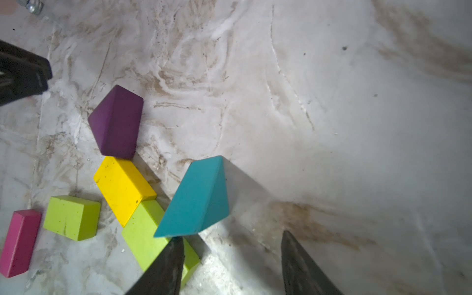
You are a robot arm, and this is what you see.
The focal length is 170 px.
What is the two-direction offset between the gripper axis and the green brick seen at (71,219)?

It's 15.1 centimetres left and 3.8 centimetres down in the gripper's frame.

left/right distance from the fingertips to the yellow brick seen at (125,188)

That's 8.8 centimetres left.

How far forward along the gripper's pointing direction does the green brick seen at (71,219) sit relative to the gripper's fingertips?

Around 4.5 centimetres to go.

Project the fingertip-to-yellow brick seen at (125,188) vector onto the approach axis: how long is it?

Something like 4.3 centimetres.

